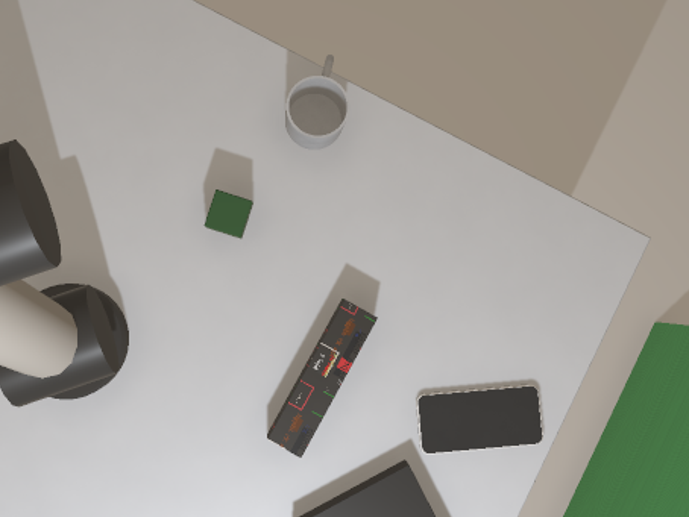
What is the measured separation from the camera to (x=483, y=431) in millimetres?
1173

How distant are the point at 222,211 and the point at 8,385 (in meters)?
0.308

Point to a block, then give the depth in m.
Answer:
(228, 214), 1.117 m

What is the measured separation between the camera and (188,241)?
115.8cm

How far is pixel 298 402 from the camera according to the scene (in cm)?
112.2

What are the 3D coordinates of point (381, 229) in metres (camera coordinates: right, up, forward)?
(0.046, 0.036, 1.177)

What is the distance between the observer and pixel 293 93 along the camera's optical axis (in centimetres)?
109.6

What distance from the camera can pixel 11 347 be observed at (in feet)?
2.755

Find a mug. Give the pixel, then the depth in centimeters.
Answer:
[316,109], 117.1 centimeters

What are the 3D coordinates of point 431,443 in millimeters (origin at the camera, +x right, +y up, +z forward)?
(106, -225, 1167)

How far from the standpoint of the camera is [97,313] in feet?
3.436

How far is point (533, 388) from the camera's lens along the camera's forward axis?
117.9 cm

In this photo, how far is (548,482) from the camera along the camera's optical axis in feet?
6.159
